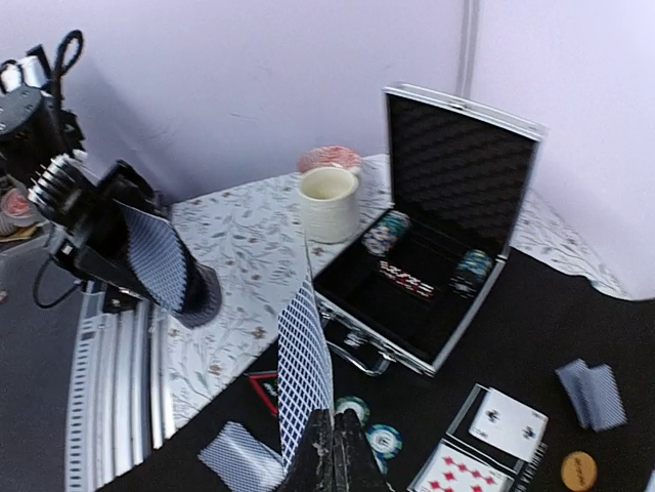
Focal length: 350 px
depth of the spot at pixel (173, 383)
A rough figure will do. 399 millimetres
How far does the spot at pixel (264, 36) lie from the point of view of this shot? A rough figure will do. 561 millimetres
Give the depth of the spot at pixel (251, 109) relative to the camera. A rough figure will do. 655 millimetres
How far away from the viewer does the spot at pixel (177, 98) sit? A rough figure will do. 593 millimetres
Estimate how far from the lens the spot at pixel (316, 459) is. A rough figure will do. 67 millimetres
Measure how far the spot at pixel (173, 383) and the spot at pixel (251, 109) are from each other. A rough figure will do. 521 millimetres
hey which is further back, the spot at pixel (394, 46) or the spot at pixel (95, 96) The spot at pixel (394, 46)
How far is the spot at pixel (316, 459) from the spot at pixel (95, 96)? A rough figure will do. 726 millimetres
